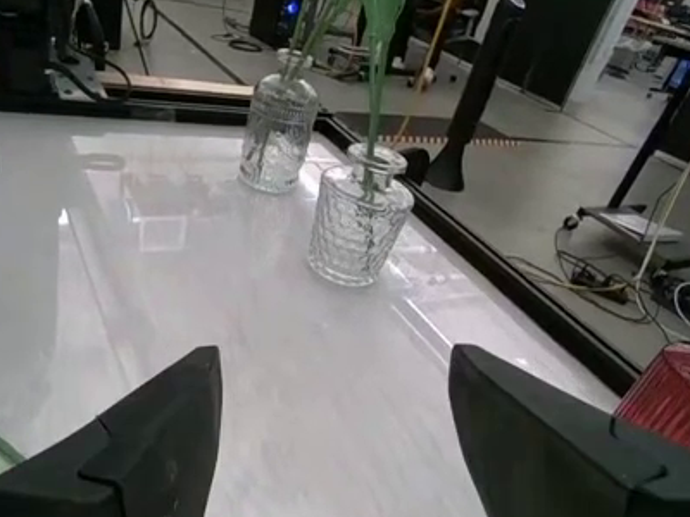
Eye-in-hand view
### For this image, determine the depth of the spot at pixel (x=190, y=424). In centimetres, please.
7.8 cm.

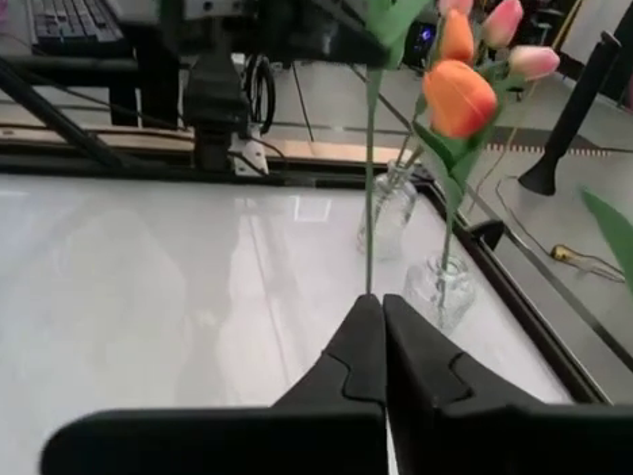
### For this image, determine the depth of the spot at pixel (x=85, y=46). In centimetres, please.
83.2 cm.

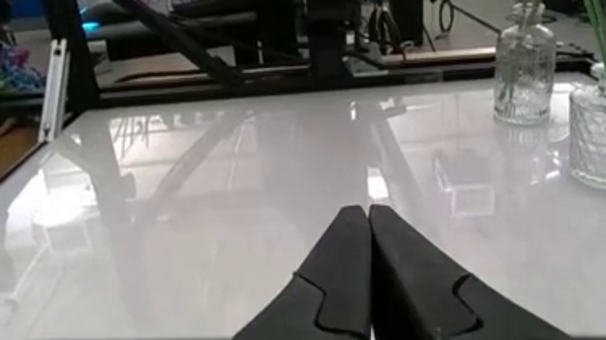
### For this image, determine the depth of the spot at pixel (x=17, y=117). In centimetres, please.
79.8 cm.

